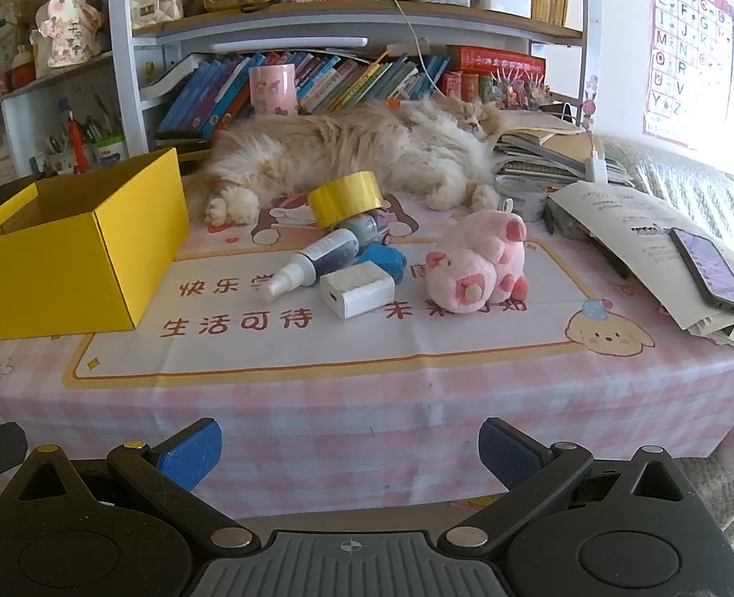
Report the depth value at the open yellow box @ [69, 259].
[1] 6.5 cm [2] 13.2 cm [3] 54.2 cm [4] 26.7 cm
4

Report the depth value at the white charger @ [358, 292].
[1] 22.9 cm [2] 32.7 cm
2

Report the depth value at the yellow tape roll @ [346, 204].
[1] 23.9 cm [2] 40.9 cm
2

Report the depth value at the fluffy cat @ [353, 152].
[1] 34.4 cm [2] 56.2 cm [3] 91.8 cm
2

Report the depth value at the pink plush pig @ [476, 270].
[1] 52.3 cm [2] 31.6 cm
2

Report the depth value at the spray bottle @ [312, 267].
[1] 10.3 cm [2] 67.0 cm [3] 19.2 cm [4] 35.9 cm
4

